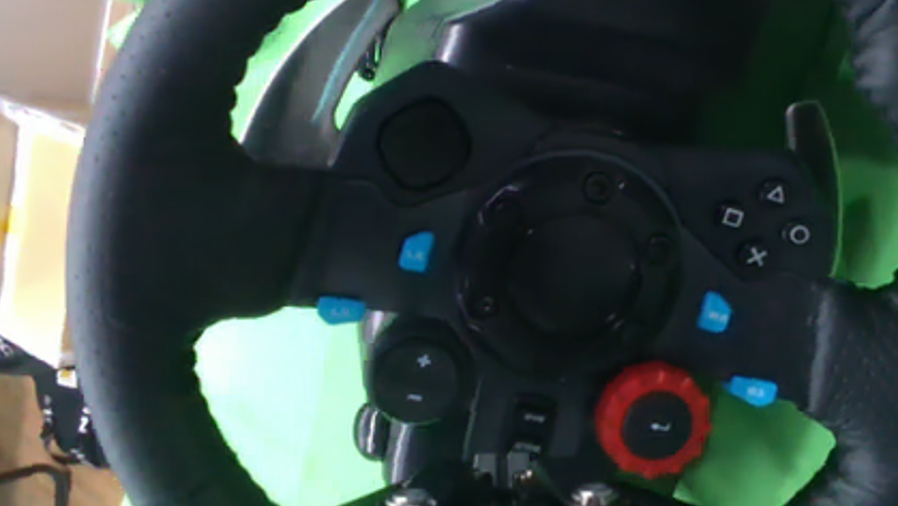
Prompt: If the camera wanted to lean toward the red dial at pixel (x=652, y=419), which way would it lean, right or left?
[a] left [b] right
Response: b

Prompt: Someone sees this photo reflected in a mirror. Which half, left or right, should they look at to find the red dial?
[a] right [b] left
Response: b

